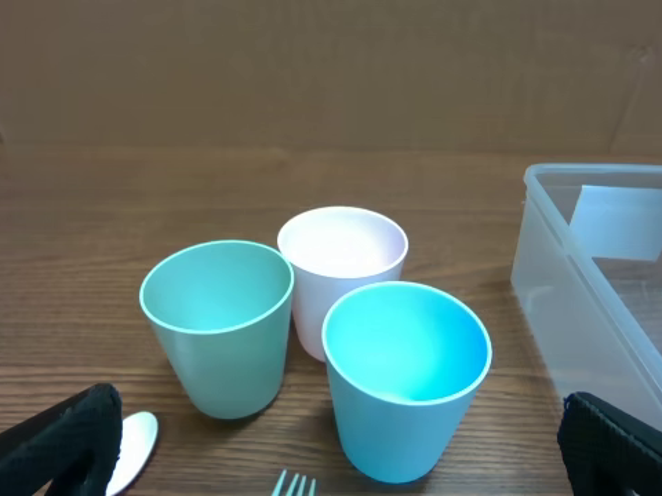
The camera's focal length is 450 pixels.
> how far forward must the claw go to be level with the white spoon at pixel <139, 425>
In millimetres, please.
110
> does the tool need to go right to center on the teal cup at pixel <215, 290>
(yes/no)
No
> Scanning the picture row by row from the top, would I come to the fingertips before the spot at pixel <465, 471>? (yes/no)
Yes
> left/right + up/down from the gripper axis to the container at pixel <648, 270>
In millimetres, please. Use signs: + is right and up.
252, -105
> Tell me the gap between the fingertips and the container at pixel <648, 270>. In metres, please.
0.372
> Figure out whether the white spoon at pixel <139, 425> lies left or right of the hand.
left
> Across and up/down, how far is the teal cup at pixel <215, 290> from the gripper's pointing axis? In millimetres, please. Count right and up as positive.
-79, -71
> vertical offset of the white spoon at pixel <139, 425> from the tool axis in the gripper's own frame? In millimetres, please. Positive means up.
-126
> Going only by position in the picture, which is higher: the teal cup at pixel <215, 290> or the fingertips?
The teal cup at pixel <215, 290>
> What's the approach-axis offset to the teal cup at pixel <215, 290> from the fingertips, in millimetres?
165
